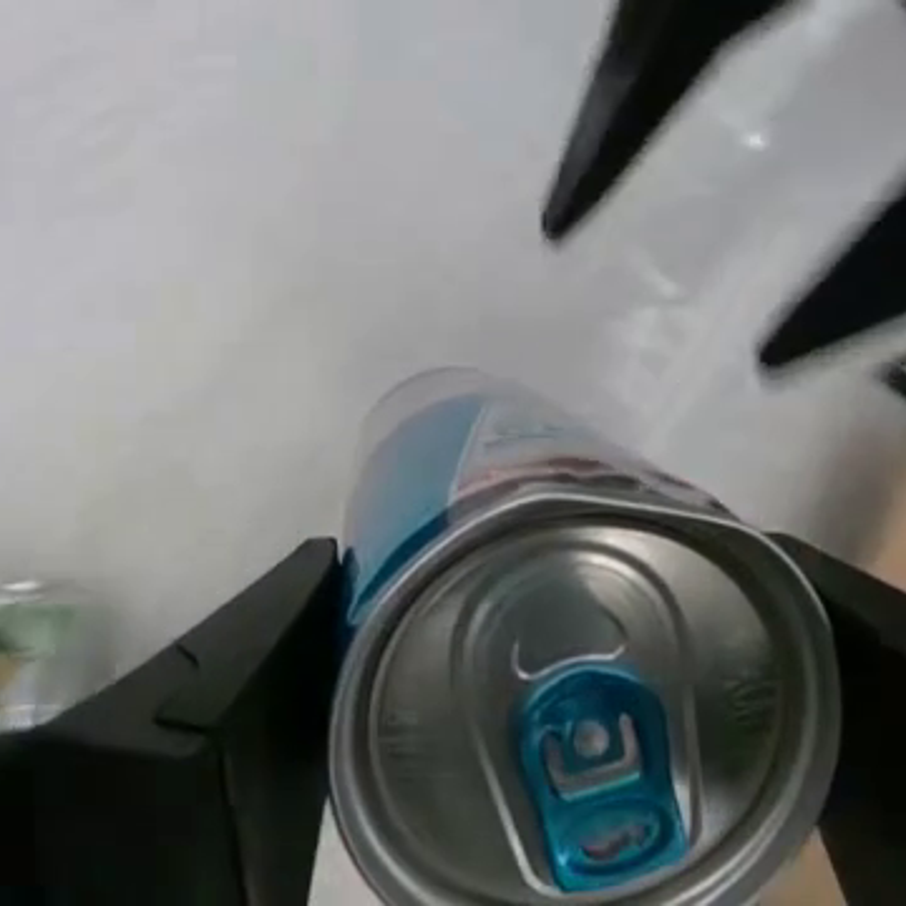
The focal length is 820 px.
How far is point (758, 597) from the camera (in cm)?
8.2
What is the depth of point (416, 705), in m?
0.079
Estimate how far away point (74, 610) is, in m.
0.231
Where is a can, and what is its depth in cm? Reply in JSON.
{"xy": [587, 721], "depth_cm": 7.9}
